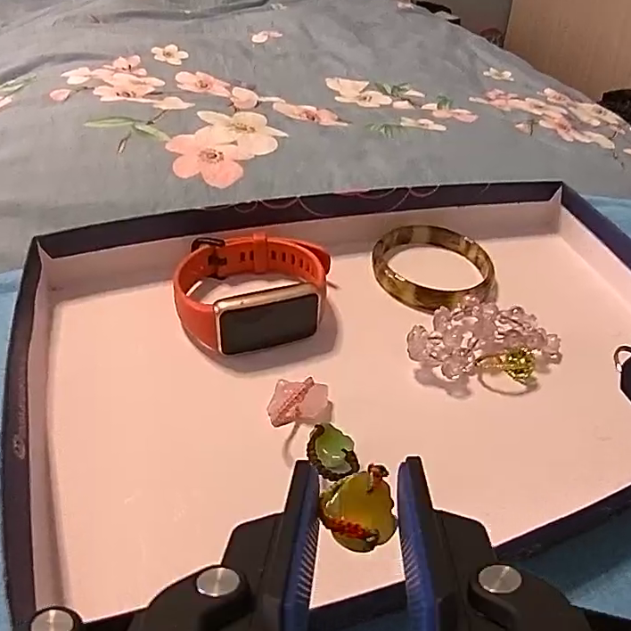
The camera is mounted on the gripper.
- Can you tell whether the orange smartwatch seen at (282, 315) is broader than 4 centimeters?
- Yes
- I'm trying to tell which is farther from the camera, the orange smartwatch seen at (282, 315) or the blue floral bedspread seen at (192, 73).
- The blue floral bedspread
